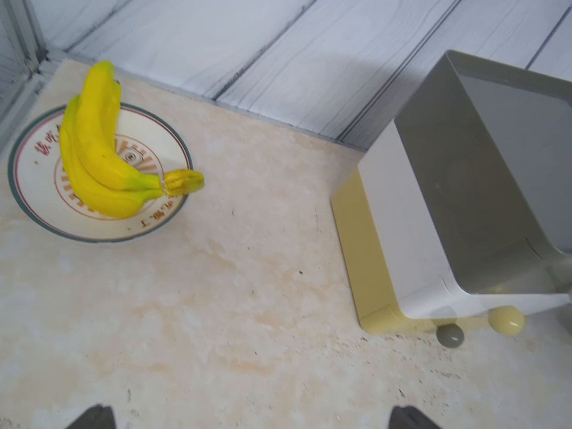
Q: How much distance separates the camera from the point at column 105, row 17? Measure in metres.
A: 0.389 m
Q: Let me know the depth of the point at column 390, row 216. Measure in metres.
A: 0.345 m
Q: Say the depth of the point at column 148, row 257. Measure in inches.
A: 11.4 in
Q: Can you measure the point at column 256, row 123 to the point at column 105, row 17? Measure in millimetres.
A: 240 mm
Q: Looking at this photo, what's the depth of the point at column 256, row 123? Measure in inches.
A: 16.7 in
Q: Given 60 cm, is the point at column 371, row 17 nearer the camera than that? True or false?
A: True
